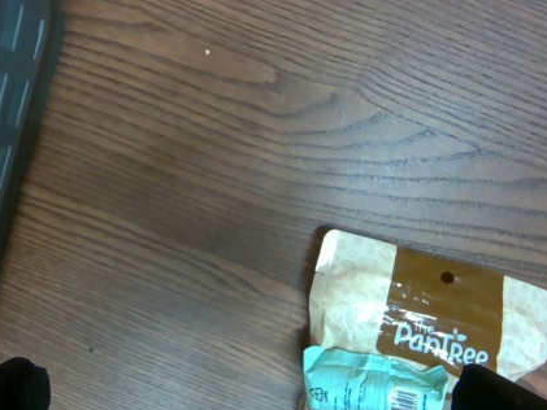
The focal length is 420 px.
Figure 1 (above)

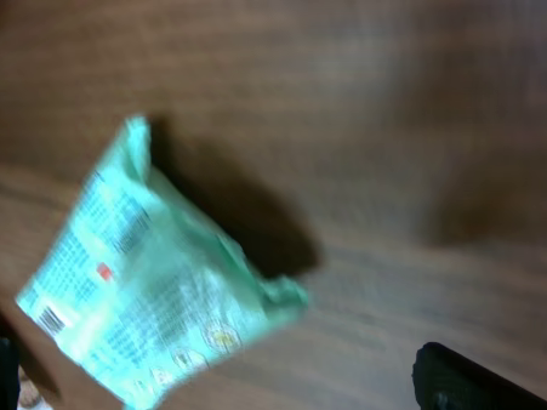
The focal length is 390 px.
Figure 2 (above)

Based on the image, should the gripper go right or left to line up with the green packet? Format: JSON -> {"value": "left"}
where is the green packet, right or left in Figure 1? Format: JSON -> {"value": "right"}
